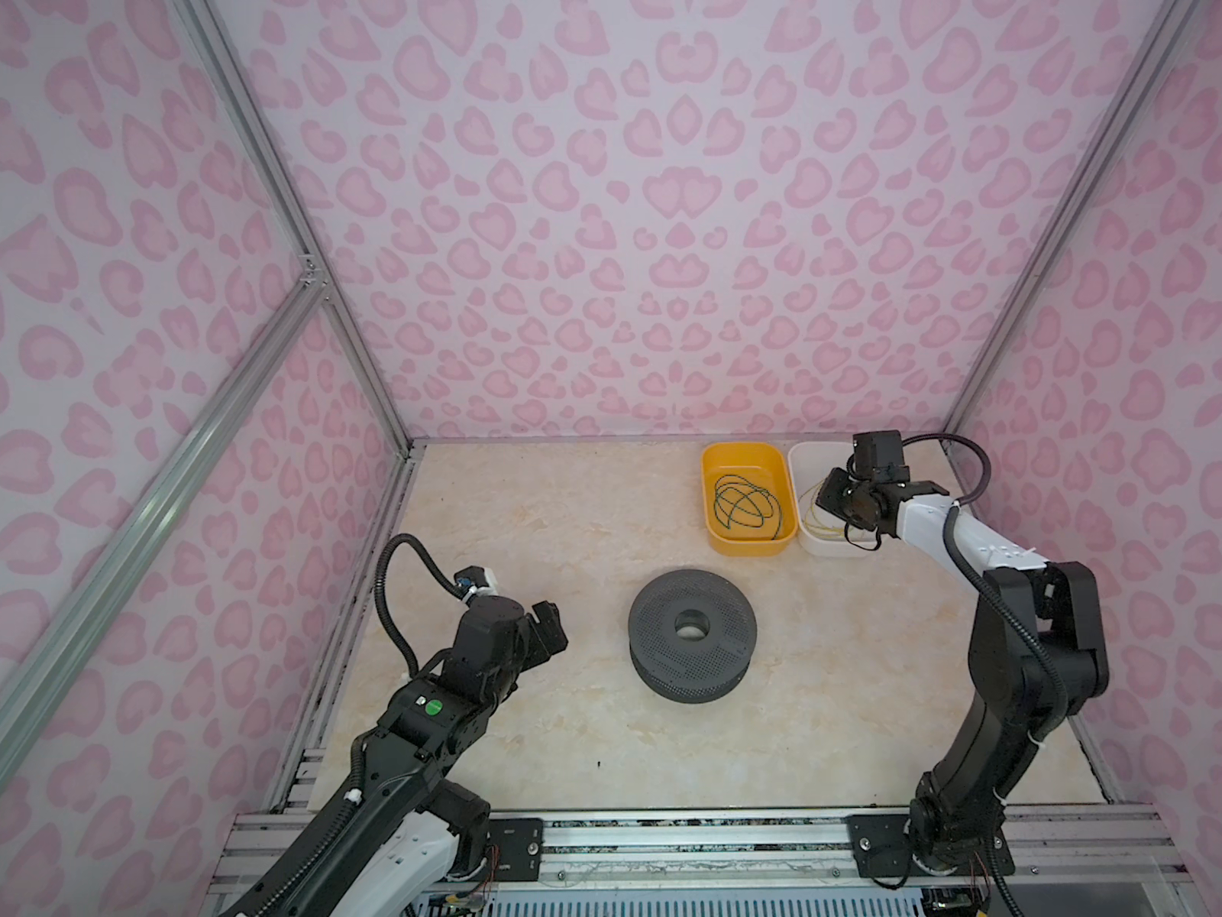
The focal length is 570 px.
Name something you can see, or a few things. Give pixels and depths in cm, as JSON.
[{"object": "dark grey cable spool", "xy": [674, 668], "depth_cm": 84.4}, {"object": "green cable", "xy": [737, 500], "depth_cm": 111.1}, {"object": "yellow plastic bin", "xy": [750, 490], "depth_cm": 111.9}]
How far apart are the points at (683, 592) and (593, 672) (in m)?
0.191
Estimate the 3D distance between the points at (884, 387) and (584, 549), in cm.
69.1
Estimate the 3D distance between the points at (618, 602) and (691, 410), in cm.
45.1
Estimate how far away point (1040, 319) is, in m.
0.991
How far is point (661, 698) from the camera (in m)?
0.885
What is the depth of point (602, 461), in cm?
119.7
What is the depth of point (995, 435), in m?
1.122
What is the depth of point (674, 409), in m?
1.211
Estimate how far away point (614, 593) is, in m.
0.999
